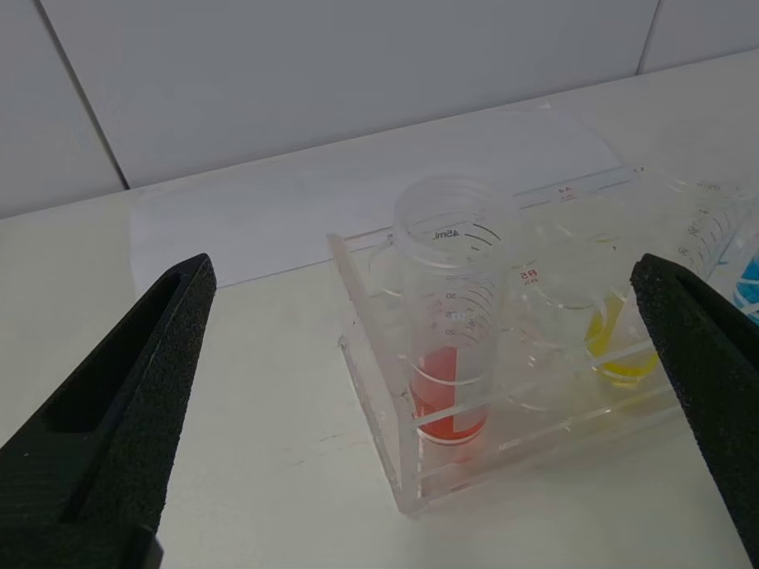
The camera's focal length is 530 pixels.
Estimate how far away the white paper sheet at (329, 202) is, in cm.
34.0
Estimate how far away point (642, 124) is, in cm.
37.7
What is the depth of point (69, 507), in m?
0.062
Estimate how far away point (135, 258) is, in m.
0.302
